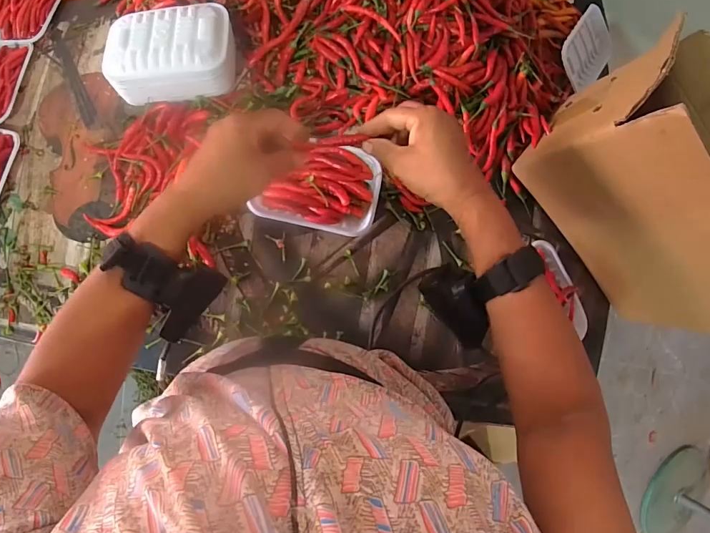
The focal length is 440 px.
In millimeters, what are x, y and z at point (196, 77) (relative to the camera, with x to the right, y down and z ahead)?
(-153, -202, 406)

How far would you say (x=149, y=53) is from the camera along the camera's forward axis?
1.245ft

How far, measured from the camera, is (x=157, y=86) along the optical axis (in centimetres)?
41.0

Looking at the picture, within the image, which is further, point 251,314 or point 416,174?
point 251,314

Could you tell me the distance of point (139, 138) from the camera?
0.437m

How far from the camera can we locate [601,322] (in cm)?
52.7

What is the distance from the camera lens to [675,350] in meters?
1.475

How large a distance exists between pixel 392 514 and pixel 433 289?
0.703ft

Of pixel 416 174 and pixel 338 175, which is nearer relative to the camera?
pixel 416 174

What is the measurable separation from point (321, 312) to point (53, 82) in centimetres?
45.8

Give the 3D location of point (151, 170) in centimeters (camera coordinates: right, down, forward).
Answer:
(-21.6, -11.1, 43.6)

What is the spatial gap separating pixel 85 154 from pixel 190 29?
0.197m

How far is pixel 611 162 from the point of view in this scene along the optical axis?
1.121 ft

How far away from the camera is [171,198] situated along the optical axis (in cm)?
30.2

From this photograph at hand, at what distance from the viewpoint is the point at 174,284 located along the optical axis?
0.319 meters

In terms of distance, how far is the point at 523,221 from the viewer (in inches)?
20.17

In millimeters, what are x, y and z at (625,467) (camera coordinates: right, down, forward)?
(1101, 707, 1347)

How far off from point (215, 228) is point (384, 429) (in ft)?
1.035

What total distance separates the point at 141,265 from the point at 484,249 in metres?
0.254

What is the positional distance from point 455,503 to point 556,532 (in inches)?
3.76
